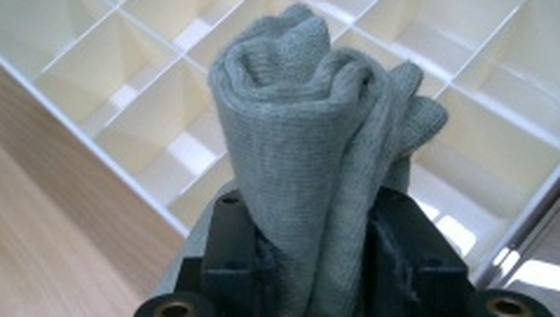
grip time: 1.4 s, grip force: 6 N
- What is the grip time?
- 1.4 s
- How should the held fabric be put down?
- Lower it gently into an empty compartment before opening the jaws, so it stays rolled.
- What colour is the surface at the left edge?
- Light wood brown.
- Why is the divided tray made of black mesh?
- It isn't black mesh; the tray is pale and solid-walled, with open compartments.
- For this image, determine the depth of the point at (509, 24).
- 25.7 centimeters.
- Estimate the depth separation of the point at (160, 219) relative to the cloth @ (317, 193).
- 19.6 centimeters.
